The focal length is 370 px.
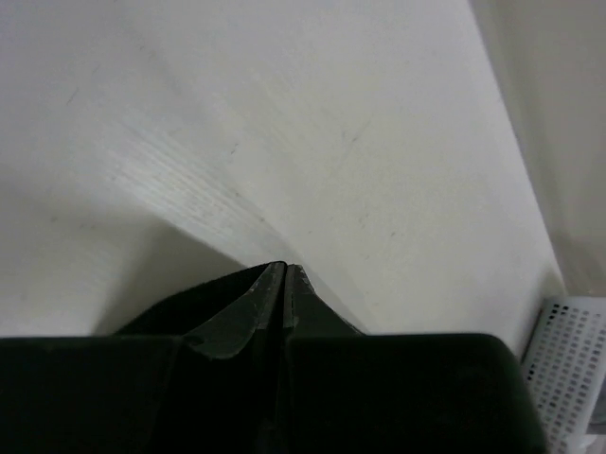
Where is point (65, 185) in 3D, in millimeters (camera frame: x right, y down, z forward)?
(-98, -20, 156)

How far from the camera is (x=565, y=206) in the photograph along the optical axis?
1.735ft

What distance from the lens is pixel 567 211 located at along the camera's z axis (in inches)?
21.18

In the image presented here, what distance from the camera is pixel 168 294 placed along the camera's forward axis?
195mm

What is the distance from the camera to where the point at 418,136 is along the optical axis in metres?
0.303

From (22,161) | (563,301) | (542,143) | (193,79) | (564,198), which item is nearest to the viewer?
(22,161)

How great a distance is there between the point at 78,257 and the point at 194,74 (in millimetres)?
103

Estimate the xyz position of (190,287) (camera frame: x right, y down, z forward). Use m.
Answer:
(-0.058, 0.030, 0.202)

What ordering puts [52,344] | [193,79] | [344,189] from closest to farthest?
[52,344]
[193,79]
[344,189]

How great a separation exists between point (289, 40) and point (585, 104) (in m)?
0.346

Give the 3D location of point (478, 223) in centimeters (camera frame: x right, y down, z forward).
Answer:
(20.0, -0.9, 40.3)

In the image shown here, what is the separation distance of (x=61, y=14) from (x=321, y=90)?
0.456 feet

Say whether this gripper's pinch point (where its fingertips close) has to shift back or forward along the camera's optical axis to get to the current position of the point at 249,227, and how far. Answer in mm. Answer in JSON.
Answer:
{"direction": "forward", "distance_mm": 69}

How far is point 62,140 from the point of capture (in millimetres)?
152

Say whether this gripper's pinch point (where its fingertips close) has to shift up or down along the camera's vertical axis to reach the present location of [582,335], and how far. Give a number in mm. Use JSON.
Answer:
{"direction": "down", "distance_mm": 136}

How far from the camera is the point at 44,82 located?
0.474 feet

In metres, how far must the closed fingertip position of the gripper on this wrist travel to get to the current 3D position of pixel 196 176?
0.078

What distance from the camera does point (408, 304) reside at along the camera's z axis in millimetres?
345

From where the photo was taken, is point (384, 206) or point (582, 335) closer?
point (384, 206)

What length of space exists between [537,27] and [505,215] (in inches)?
7.90

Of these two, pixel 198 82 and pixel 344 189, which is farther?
pixel 344 189

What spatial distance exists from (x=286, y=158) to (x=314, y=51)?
2.62 inches

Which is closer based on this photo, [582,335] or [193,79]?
[193,79]

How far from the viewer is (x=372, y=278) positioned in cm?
30.3

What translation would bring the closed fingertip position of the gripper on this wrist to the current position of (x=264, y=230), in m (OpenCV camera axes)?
(-0.014, -0.018, 0.076)

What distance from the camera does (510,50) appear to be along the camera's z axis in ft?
1.181

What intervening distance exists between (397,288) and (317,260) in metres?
0.106
